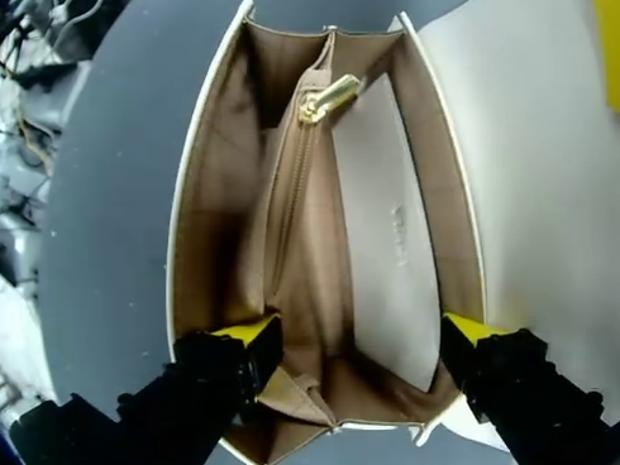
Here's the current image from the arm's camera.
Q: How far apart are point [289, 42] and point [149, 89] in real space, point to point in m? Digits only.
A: 0.151
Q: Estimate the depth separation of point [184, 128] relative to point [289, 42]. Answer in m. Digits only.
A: 0.086
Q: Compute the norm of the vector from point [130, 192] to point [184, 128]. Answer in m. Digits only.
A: 0.061
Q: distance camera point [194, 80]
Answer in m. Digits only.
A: 0.173
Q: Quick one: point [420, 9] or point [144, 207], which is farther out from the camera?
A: point [420, 9]
